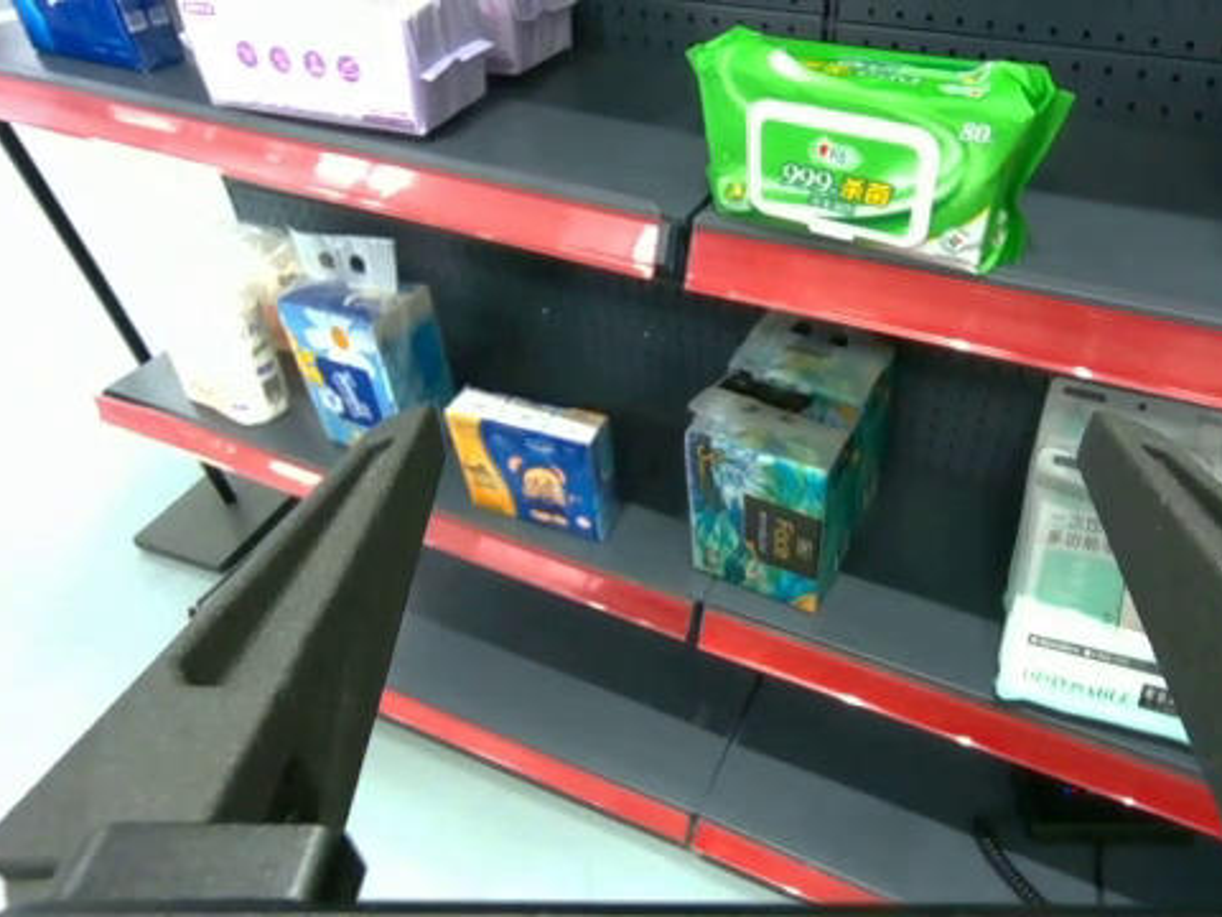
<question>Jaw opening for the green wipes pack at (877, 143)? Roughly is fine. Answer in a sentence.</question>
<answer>The estimated width of the green wipes pack at (877, 143) is 11 cm.</answer>
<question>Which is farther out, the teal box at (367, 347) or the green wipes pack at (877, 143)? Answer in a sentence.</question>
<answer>For the teal box at (367, 347) versus the green wipes pack at (877, 143), the deeper object is the teal box.</answer>
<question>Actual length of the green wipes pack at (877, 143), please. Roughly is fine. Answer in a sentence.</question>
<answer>The longest measurement of the green wipes pack at (877, 143) is around 19 cm.</answer>
